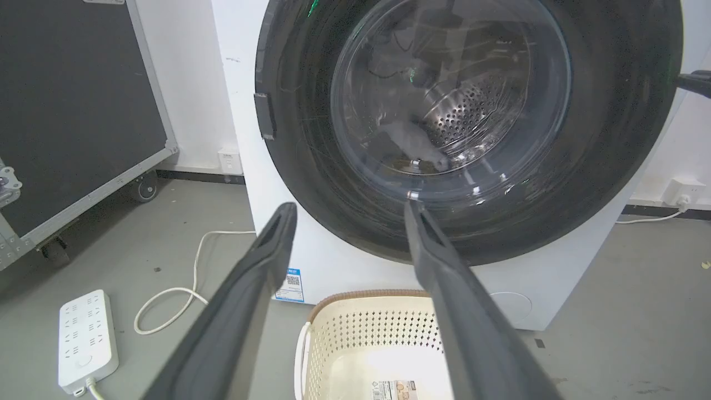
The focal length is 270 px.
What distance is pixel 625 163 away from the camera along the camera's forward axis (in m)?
0.313

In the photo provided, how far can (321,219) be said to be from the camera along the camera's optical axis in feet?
1.448

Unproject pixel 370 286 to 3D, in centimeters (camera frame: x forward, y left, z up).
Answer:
(55.8, -3.5, -19.1)

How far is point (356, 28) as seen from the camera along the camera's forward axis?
0.339 meters

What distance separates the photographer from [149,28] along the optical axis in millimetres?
884

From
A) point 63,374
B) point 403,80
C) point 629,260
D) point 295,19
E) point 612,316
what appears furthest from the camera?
point 629,260

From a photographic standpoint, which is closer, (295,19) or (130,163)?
(295,19)

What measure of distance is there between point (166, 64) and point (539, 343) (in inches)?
54.57

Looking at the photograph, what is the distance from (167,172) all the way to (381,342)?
1.160 m

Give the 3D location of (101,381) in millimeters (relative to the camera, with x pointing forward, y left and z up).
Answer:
(501, 499, -372)

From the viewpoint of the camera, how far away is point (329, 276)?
559 mm

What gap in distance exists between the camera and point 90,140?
2.485ft

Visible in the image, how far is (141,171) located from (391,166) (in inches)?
37.53

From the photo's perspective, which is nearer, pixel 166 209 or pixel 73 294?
pixel 73 294

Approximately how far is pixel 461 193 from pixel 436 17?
25.5 cm

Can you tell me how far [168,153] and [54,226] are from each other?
1.522 ft

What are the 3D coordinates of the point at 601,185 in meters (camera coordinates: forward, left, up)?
(0.333, -0.317, 0.012)

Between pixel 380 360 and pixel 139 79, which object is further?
pixel 139 79

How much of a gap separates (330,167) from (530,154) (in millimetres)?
295

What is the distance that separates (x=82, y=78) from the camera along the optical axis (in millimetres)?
718

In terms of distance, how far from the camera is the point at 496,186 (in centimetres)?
41.5

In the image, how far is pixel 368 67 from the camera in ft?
1.238

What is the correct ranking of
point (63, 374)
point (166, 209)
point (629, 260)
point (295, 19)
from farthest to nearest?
point (166, 209) > point (629, 260) > point (63, 374) > point (295, 19)
